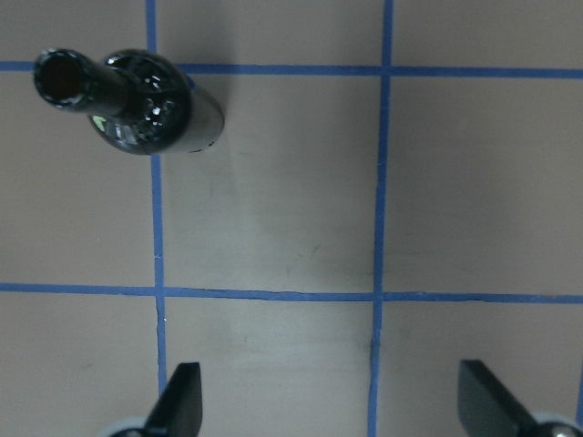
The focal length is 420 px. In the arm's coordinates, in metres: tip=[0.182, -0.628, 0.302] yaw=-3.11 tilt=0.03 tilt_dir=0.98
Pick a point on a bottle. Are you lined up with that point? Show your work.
Bottle: pixel (142, 104)
Where the gripper would land: (311, 236)
Gap right in the picture ≈ -0.105 m
Gap up in the picture ≈ 0.114 m
Picture right, in the arm's axes = (cos(yaw), sin(yaw)) = (cos(-3.11), sin(-3.11)) = (-1.000, -0.032)
Picture up, in the arm's axes = (-sin(yaw), cos(yaw)) = (0.032, -1.000)
Move = gap right × picture right + gap up × picture up = -0.105 × (-1.000, -0.032) + 0.114 × (0.032, -1.000) = (0.109, -0.111) m
New position = tip + move = (0.182, -0.628) + (0.109, -0.111) = (0.291, -0.739) m
Distance to move = √(0.109² + (-0.111)²) = 0.156 m
Lined up (within 0.02 m)? 0.156 ≥ 0.02, so no
